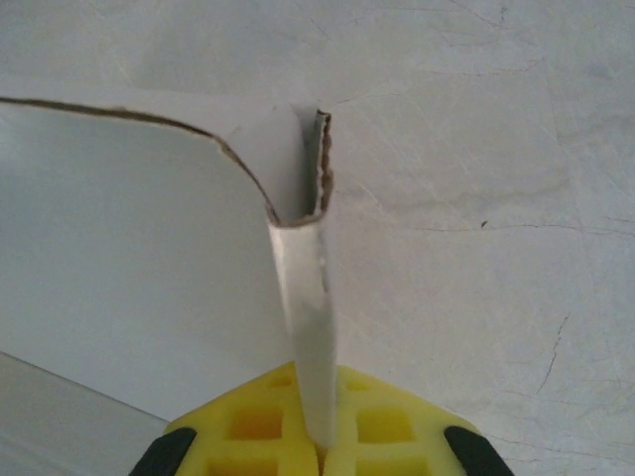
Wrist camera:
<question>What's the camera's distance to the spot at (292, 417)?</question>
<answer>0.068m</answer>
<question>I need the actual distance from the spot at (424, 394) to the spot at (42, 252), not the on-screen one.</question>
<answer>0.206m</answer>
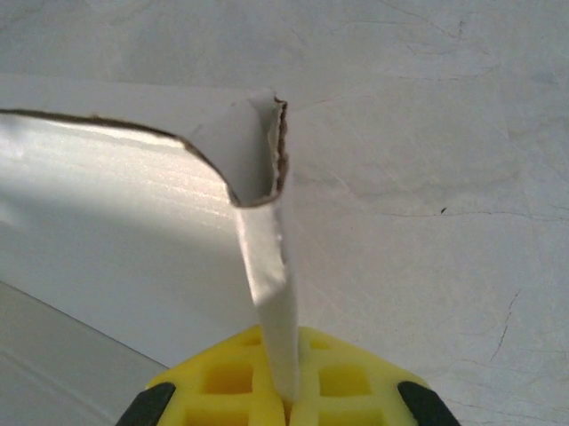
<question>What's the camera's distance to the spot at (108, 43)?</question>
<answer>0.194m</answer>
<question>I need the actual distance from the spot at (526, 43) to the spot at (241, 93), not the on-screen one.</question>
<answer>0.156m</answer>
